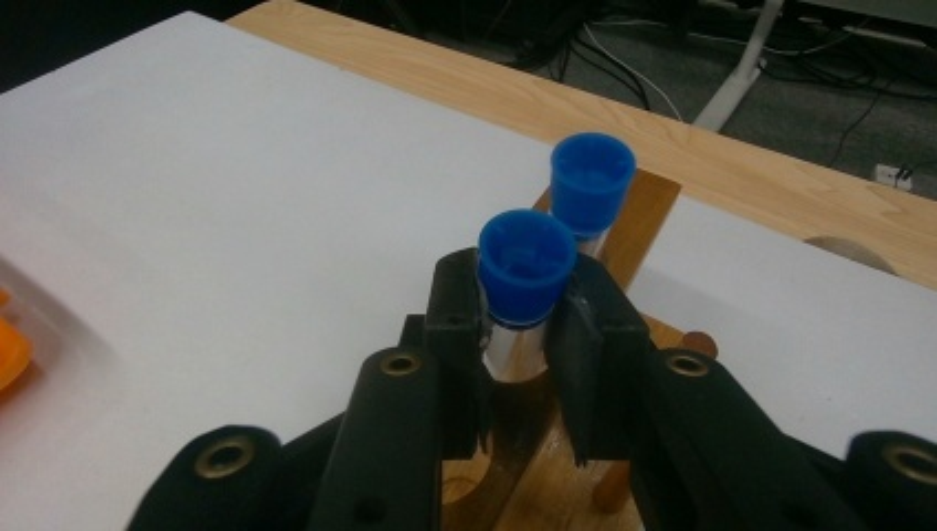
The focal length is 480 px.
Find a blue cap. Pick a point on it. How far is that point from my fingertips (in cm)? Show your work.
Where the fingertips would meet: pixel (505, 293), depth: about 11.2 cm
Blue cap: pixel (524, 240), depth: about 8.2 cm
Forward = object depth - fingertip depth = 8.2 - 11.2 = -3.0 cm
Right of the fingertips: about 0.1 cm
Down from the fingertips: about -1.1 cm
Total distance = sqrt(forward^2 + right^2 + down^2) = sqrt((-3.0)^2 + 0.1^2 + (-1.1)^2) = 3.2 cm
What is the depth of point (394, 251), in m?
0.248
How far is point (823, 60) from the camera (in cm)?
150.7
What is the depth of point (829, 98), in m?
1.382
